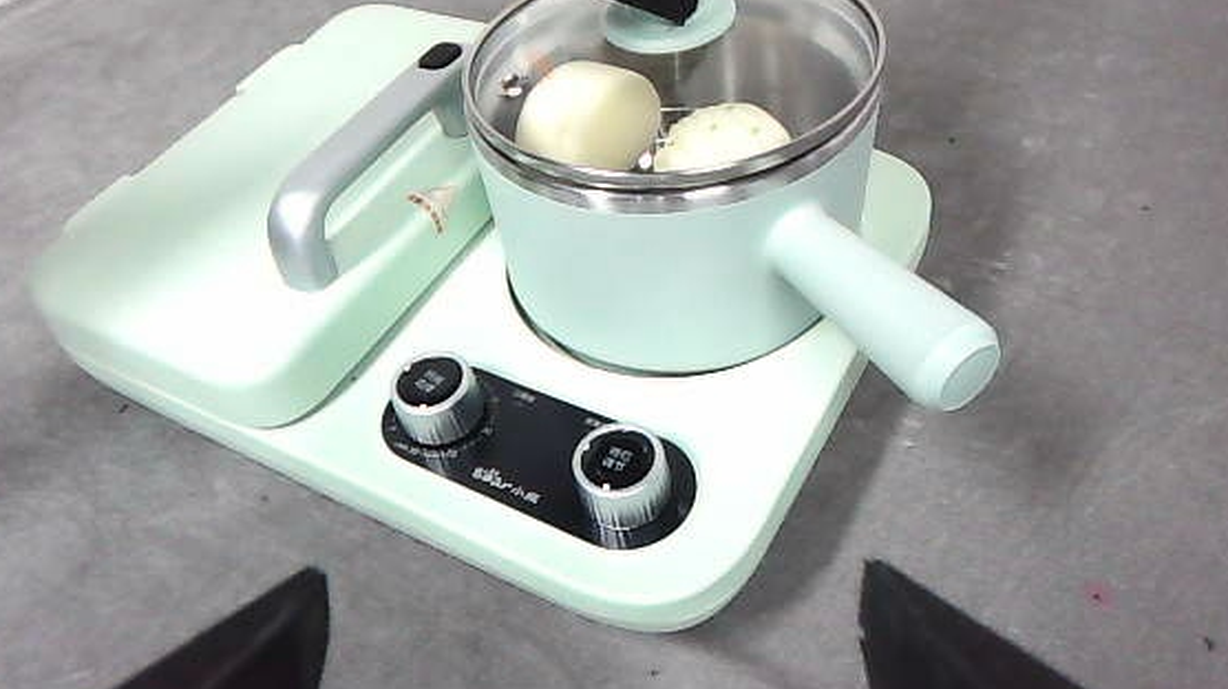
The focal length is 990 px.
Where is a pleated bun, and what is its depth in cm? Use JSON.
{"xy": [721, 138], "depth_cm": 38.7}
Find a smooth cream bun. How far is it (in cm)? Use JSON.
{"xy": [586, 113], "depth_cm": 40.4}
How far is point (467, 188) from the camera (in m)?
0.451
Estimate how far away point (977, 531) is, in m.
0.388
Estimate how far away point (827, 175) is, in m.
0.347
